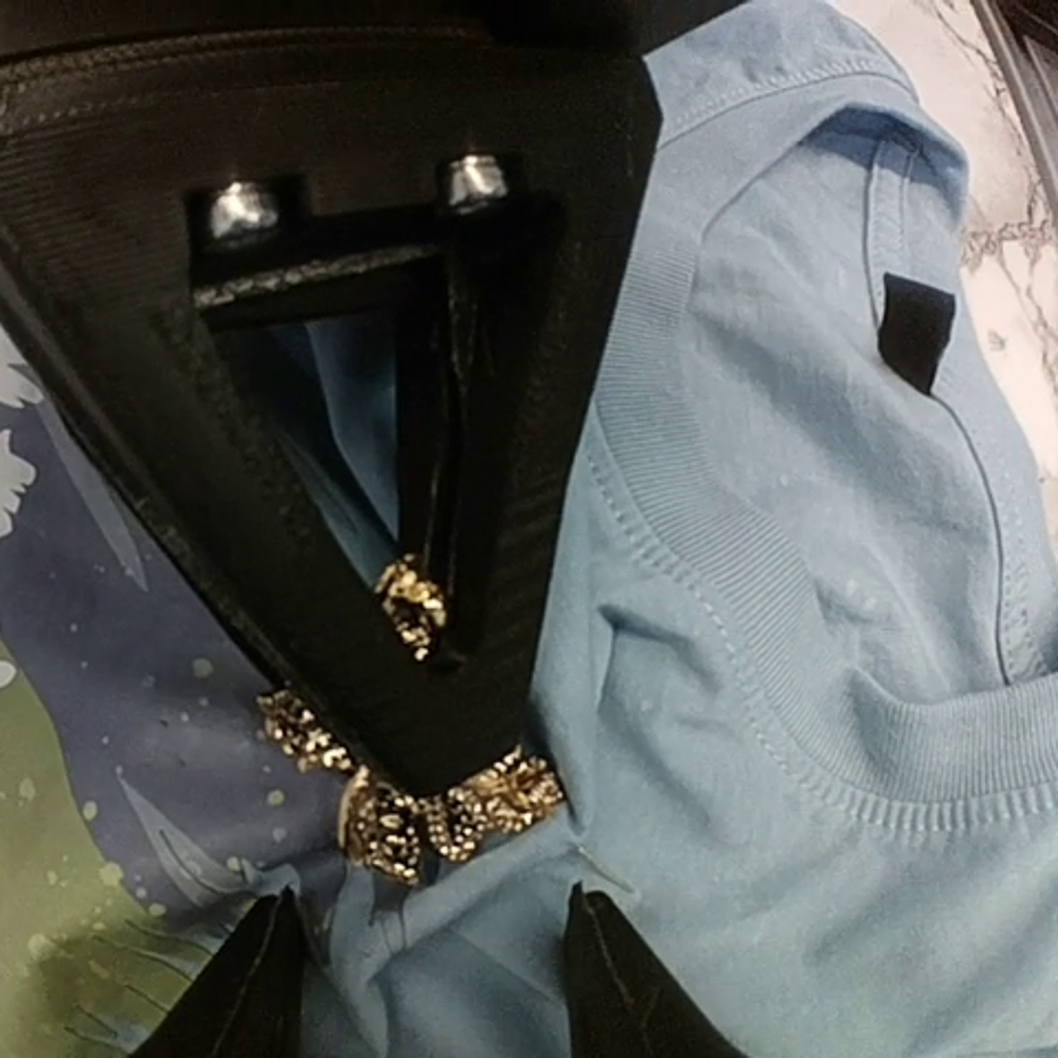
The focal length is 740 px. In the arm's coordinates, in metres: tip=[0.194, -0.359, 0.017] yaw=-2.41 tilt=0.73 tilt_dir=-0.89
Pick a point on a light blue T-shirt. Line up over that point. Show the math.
Light blue T-shirt: pixel (821, 699)
Going straight down, the gripper lands at: (432, 929)
Gap right in the picture ≈ 0.061 m
Gap up in the picture ≈ 0.030 m
Picture right, in the arm's axes = (cos(yaw), sin(yaw)) = (cos(-2.41), sin(-2.41)) = (-0.744, -0.668)
Picture up, in the arm's axes = (-sin(yaw), cos(yaw)) = (0.668, -0.744)
Move = gap right × picture right + gap up × picture up = 0.061 × (-0.744, -0.668) + 0.030 × (0.668, -0.744) = (-0.025, -0.063) m
Goal = tip + move = (0.194, -0.359) + (-0.025, -0.063) = (0.169, -0.422) m
Length of the move = √((-0.025)² + (-0.063)²) = 0.068 m
Lined up already (within 0.02 m)? 0.068 ≥ 0.02, so no
